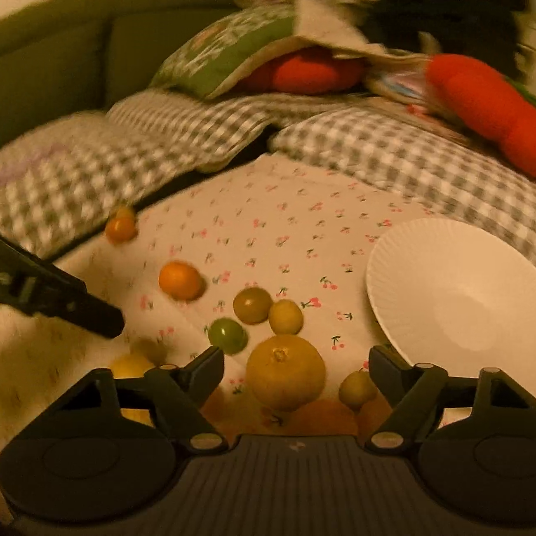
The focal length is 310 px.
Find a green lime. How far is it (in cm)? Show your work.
Position in the image: (226, 334)
Edge pixels: (211, 324), (244, 347)
Span in pixels = sqrt((244 - 211)^2 + (347 - 324)^2) = 40 px
True span ≈ 3.0 cm
Depth = focal length * true span / span in pixels = 310 * 3.0 / 40 = 23.2 cm
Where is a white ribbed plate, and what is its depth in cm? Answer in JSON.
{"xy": [457, 300], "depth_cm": 26.9}
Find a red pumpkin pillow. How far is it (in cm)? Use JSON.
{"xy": [476, 92], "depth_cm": 35.6}
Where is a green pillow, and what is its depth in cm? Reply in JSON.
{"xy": [217, 58], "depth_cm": 43.6}
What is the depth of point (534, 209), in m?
0.320
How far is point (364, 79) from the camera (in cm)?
58.3
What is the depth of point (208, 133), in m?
0.435
